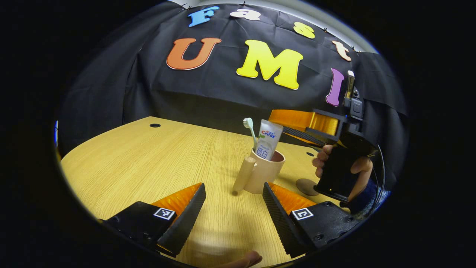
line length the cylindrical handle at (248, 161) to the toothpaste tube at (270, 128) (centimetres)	6.6
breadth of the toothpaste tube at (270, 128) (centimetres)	3.2
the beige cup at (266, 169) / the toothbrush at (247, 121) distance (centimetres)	10.0
